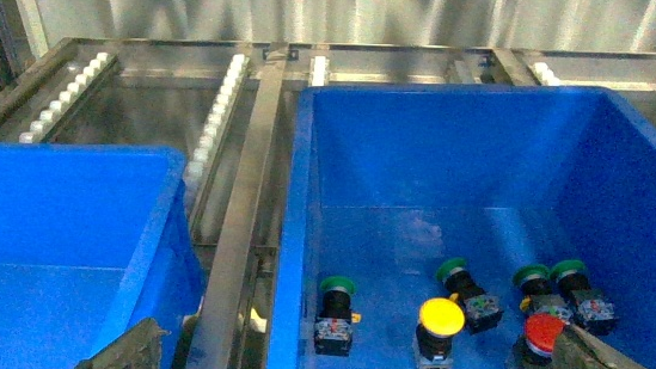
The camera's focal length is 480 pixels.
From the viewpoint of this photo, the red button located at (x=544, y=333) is 0.397 meters away.
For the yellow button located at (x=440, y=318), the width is 0.038 meters.
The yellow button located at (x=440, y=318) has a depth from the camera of 0.415 meters.
